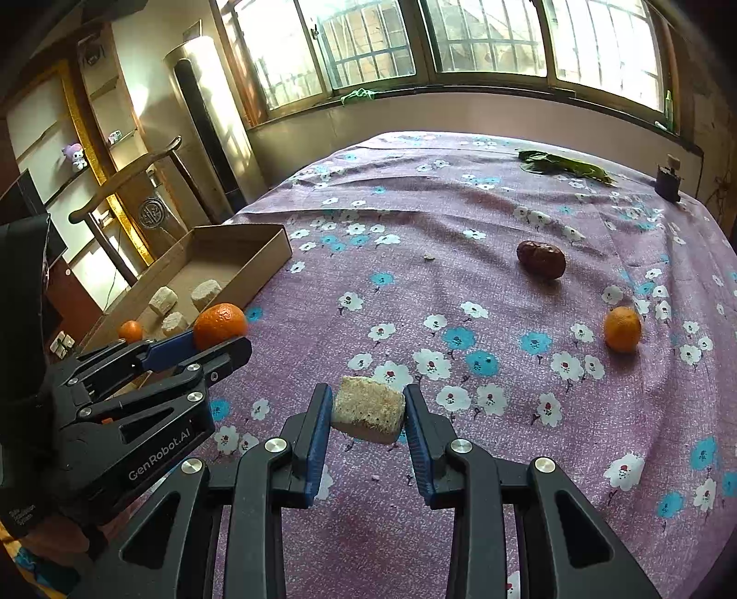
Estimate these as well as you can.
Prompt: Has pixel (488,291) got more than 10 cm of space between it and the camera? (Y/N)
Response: Y

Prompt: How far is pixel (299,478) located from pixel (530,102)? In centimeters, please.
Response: Just about 137.5 cm.

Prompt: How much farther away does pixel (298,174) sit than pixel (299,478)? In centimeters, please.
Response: Approximately 46.8 cm.

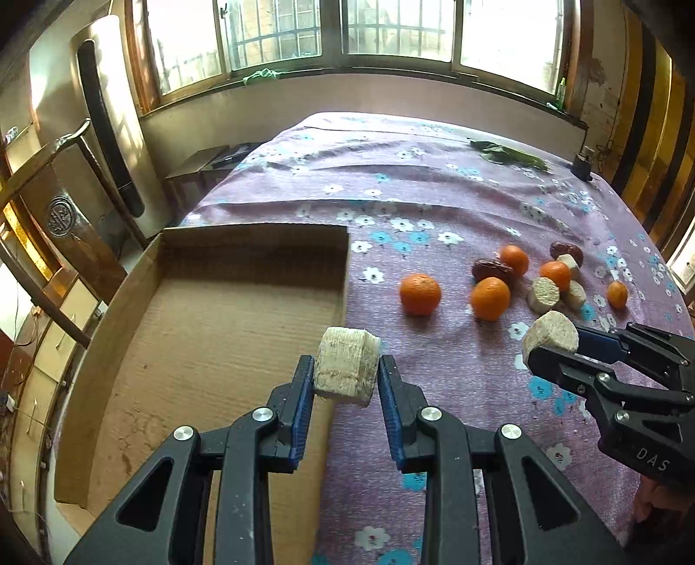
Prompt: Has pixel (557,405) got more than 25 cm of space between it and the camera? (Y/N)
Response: N

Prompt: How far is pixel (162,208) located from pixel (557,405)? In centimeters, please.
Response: Just about 213.4 cm.

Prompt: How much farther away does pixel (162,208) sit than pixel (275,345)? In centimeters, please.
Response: Approximately 131.3 cm.

